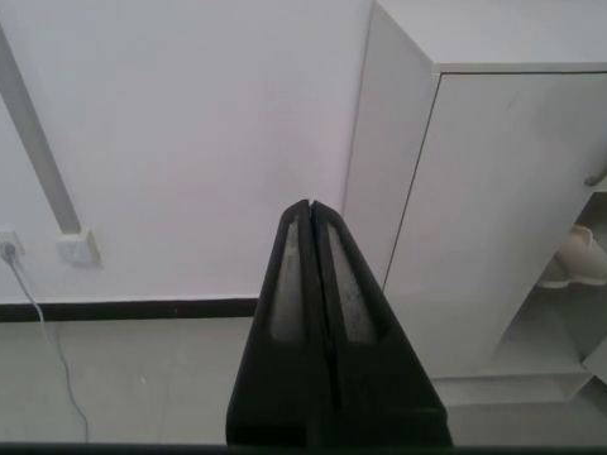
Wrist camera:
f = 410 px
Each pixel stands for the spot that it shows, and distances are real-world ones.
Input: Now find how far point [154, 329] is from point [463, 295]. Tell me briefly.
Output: Looks like 87.2 centimeters.
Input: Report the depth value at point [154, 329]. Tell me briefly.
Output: 120.7 centimeters.
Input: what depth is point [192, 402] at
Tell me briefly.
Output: Roughly 106.8 centimeters from the viewpoint.
